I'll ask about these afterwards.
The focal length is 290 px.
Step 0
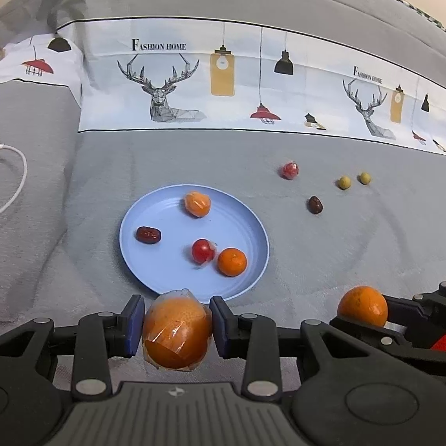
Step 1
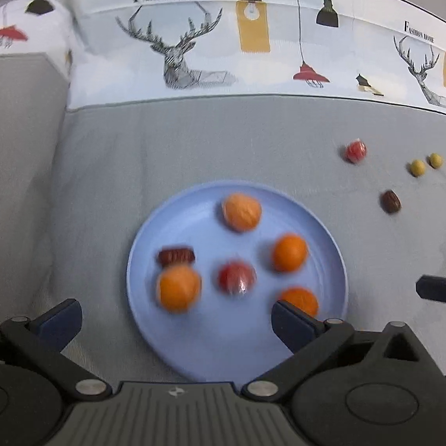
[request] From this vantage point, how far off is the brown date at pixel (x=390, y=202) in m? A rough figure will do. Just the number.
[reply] 0.29
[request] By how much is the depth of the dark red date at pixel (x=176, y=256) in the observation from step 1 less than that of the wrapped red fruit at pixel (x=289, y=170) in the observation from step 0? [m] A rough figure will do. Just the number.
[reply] 0.24
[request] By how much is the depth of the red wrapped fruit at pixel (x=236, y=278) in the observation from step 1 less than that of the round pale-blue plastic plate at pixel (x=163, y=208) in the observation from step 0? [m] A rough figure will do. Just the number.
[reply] 0.19
